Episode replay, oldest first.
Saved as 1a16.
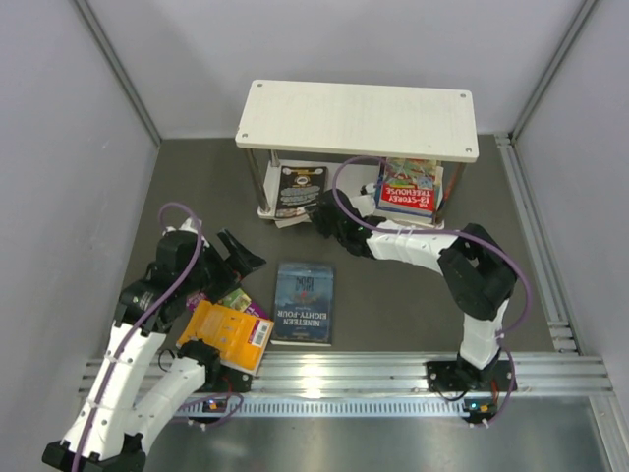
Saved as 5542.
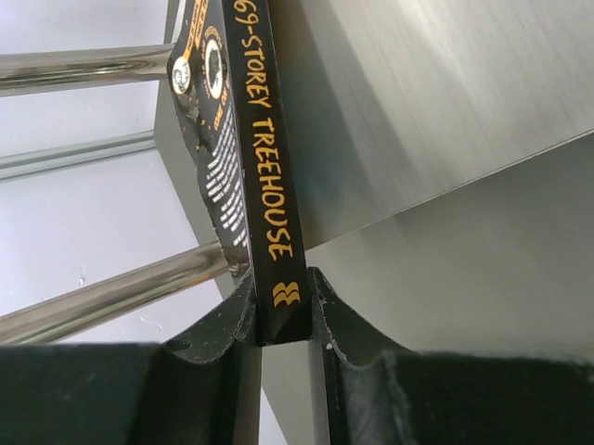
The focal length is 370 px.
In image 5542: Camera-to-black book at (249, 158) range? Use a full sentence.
The z-distance from the camera to the black book at (249, 158) is 4.9 inches.
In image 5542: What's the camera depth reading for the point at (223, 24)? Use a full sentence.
The camera sees the point at (223, 24) at a depth of 5.4 inches.
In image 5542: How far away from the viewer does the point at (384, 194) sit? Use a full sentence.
The point at (384, 194) has a depth from the camera of 5.9 inches.
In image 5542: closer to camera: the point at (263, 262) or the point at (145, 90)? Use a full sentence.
When the point at (263, 262) and the point at (145, 90) are compared by distance to the camera, the closer is the point at (263, 262).
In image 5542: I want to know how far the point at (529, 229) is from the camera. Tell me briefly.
The point at (529, 229) sits 6.7 inches from the camera.
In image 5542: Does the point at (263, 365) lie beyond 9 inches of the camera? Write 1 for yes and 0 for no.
0
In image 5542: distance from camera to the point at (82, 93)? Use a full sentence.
Relative to the camera, the point at (82, 93) sits at a depth of 21.3 inches.
